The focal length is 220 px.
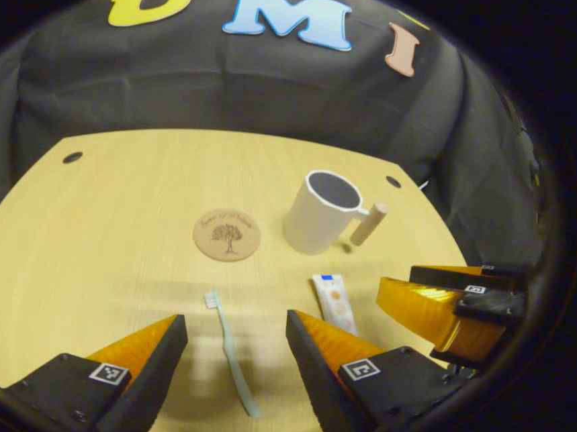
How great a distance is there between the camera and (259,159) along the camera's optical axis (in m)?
0.50

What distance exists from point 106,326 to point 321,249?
1.069ft

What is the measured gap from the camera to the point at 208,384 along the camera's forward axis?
0.15 m

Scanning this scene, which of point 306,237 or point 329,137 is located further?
point 329,137

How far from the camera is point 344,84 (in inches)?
25.54

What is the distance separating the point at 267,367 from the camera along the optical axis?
0.19 m

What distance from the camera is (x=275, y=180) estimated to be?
45.1cm

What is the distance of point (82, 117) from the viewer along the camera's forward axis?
0.44m

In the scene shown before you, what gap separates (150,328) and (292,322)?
3.78 inches

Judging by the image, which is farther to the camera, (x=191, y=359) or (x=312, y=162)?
(x=312, y=162)

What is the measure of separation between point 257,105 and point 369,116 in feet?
1.54

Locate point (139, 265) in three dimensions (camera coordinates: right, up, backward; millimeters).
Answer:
(-194, -75, -223)

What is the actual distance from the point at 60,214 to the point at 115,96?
592 millimetres

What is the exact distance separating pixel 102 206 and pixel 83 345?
0.27 m

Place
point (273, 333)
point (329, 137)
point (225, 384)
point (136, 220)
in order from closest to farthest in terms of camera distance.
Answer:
point (225, 384) → point (273, 333) → point (136, 220) → point (329, 137)

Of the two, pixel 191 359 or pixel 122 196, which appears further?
pixel 122 196

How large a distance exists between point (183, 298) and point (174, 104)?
0.73 m

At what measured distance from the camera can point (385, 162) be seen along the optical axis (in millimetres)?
813

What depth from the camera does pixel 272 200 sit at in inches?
15.74

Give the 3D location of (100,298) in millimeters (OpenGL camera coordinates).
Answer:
(-226, -118, -167)

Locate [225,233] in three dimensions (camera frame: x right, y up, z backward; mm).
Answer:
(-93, -29, -304)

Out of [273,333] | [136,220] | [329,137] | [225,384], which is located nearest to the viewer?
[225,384]

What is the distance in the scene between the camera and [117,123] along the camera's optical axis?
1.757 feet
